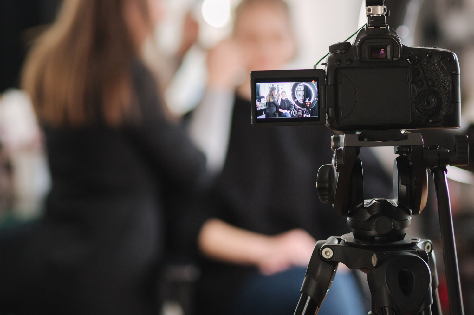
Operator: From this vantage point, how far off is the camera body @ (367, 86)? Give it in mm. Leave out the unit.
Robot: 825
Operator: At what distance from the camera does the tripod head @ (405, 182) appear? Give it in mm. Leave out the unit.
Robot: 852
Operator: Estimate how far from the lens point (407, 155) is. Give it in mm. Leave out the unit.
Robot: 852
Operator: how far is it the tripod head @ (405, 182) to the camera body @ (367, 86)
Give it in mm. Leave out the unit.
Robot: 127
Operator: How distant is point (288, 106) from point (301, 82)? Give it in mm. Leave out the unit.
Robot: 32
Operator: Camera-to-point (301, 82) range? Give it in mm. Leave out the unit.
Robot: 831
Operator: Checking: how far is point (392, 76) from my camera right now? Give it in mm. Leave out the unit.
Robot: 828
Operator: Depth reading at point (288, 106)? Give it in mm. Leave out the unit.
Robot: 832
